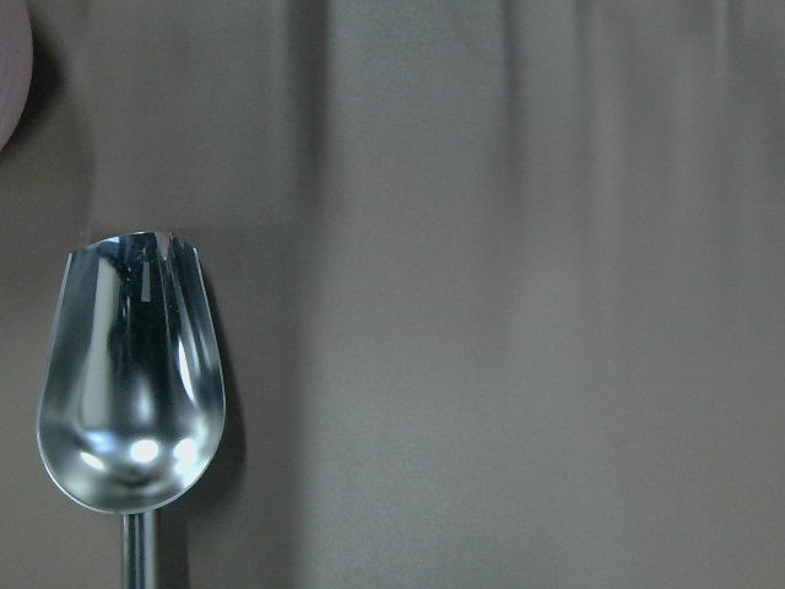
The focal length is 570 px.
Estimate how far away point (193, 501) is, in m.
0.33
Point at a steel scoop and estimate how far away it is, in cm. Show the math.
Pixel: (129, 369)
Endpoints: (42, 393), (228, 425)
Span in pixels = √((228 − 42)² + (425 − 393)²) = 189 px
Actual span ≈ 9.6 cm
Depth = focal length × actual span / span in pixels = 570 × 9.6 / 189 = 29.0 cm
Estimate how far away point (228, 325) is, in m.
0.33
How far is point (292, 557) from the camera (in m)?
0.33
